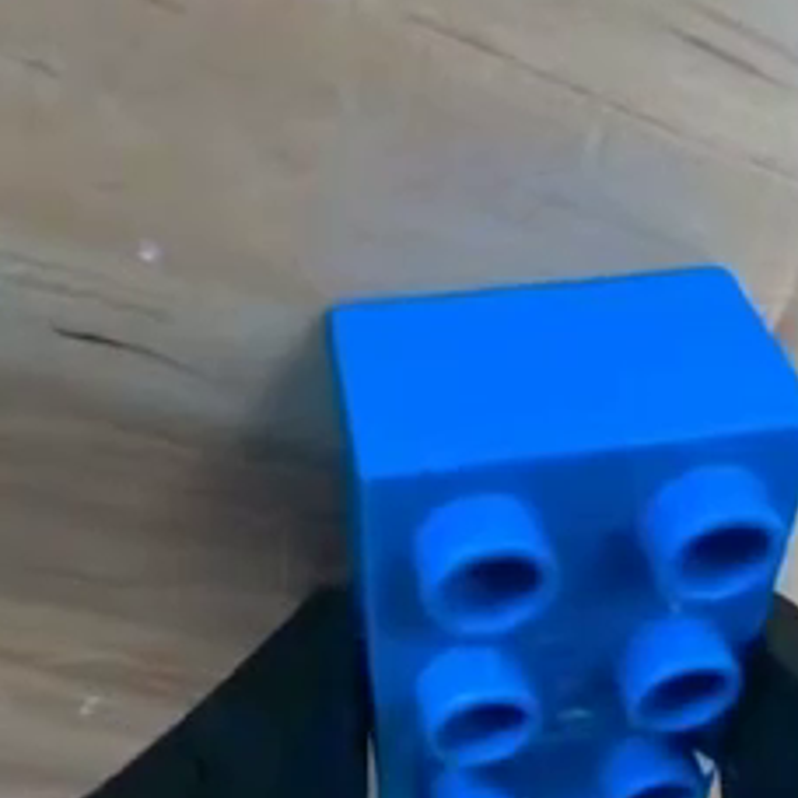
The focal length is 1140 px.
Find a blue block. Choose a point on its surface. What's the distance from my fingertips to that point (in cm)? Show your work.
Where the fingertips would meet: at (535, 634), depth ≈ 10.9 cm
Blue block: at (586, 418), depth ≈ 7.2 cm
Forward = object depth − fingertip depth = 7.2 − 10.9 = -3.7 cm
Right of the fingertips ≈ 0.0 cm
Down from the fingertips ≈ -2.0 cm
Straight-line distance = √(forward² + right² + down²) = √((-3.7)² + 0.0² + (-2.0)²) = 4.2 cm
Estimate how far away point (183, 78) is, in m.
0.069
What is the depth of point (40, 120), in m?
0.069
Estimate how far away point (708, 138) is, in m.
0.078
